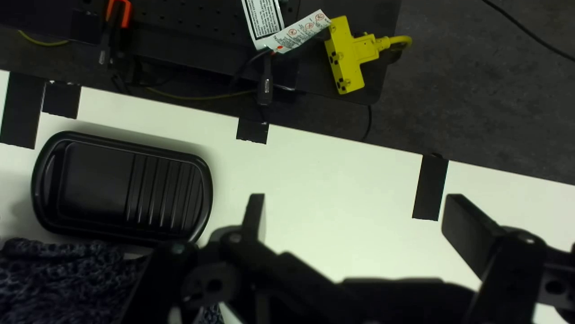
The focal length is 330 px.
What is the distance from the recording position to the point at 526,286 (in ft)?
0.278

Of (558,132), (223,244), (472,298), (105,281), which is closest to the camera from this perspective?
(472,298)

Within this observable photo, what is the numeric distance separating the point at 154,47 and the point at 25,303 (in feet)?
1.193

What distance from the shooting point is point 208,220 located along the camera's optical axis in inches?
20.41

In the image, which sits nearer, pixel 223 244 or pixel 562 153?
pixel 223 244

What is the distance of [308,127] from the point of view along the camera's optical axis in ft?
4.392

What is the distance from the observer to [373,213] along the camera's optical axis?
1.888ft

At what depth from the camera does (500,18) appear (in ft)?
4.574

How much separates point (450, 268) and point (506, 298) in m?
0.598

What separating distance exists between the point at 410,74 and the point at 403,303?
1.427m

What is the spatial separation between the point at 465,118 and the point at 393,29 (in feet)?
3.495

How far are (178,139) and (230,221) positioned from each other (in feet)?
0.519

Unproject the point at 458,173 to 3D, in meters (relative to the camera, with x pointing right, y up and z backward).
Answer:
(0.301, -0.019, -0.587)

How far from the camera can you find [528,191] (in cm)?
60.6

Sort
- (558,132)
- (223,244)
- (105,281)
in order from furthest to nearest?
1. (558,132)
2. (105,281)
3. (223,244)

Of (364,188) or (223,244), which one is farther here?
(364,188)

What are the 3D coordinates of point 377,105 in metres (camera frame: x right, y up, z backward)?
(0.364, 0.239, -1.367)

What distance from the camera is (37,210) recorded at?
485 mm

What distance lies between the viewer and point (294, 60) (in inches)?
20.15

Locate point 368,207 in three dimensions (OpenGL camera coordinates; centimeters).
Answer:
(13.8, -7.6, -57.3)

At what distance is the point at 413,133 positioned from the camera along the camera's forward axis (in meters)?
1.395

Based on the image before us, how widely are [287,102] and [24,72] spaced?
3.222ft

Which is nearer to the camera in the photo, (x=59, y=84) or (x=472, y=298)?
(x=472, y=298)
